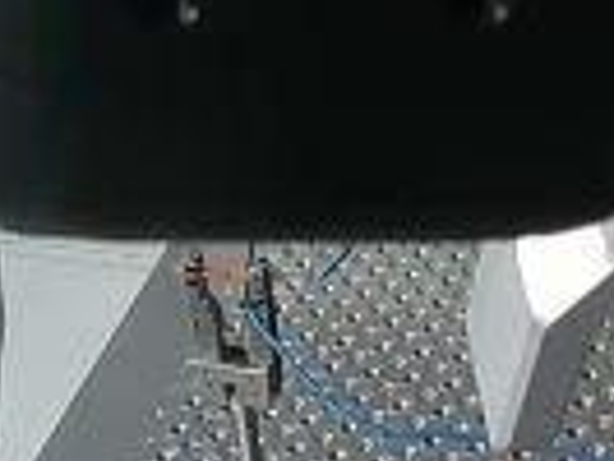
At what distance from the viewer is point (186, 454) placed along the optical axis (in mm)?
666

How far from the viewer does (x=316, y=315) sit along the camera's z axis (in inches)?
29.20

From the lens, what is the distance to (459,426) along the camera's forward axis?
666 mm

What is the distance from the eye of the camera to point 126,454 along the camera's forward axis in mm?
669

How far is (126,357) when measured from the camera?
0.73 metres

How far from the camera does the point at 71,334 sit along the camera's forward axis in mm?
1849

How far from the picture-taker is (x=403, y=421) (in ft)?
2.21

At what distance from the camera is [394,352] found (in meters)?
0.71

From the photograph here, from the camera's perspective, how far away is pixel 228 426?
68.0 centimetres
